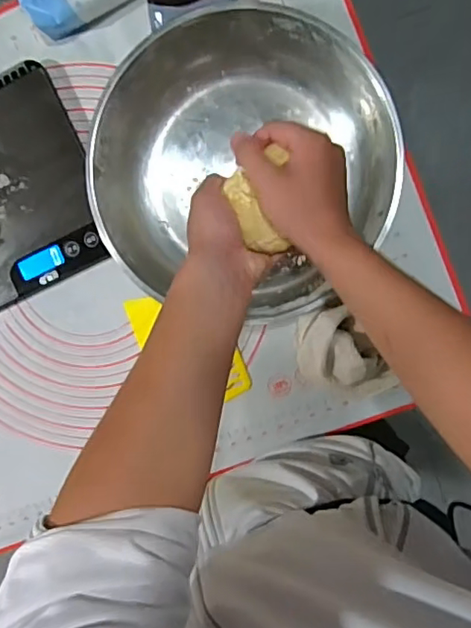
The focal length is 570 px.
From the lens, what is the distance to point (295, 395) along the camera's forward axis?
0.659 metres

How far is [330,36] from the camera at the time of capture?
1.773 feet

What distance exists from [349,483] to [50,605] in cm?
32.9

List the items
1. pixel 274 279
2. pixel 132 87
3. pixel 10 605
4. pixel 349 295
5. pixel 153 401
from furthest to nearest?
pixel 274 279
pixel 132 87
pixel 349 295
pixel 153 401
pixel 10 605

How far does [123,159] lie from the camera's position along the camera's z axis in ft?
1.959

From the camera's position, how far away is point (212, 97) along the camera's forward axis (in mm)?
631

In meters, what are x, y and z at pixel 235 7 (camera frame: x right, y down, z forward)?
(0.000, -0.298, 0.544)

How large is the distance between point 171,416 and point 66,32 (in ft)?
1.532

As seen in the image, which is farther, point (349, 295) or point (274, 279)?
point (274, 279)

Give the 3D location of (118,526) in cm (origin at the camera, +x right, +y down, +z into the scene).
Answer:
(-6.4, 11.8, 31.8)

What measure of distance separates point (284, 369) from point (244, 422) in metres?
0.077

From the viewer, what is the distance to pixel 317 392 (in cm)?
65.6

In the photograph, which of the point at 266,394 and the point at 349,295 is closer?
the point at 349,295

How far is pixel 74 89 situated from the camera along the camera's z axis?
0.651 m

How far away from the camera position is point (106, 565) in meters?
0.306

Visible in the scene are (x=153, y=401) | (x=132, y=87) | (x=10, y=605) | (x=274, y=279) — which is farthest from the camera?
(x=274, y=279)

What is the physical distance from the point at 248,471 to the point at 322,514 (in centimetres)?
12.0

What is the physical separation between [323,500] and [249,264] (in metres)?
0.236

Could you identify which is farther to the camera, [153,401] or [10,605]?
[153,401]

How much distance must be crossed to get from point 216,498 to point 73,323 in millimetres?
266

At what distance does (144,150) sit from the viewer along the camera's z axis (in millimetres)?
607

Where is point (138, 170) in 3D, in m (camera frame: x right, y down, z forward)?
(-0.105, -0.155, 0.608)

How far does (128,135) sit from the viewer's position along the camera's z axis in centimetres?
59.2
